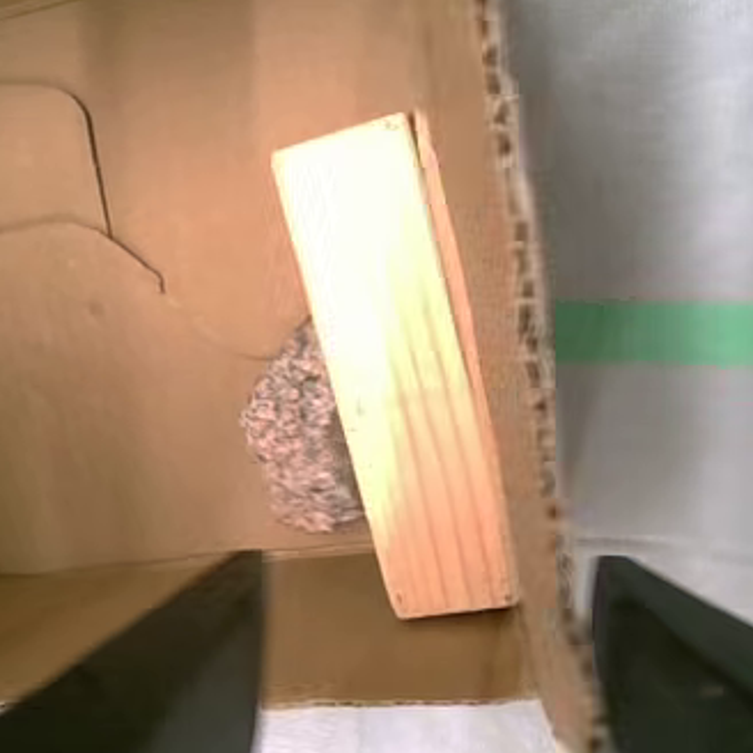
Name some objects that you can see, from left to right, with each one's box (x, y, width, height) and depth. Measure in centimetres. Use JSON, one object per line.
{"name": "granite rock", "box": [241, 321, 122, 212], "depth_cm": 27.3}
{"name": "wooden block", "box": [273, 115, 241, 503], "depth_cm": 21.5}

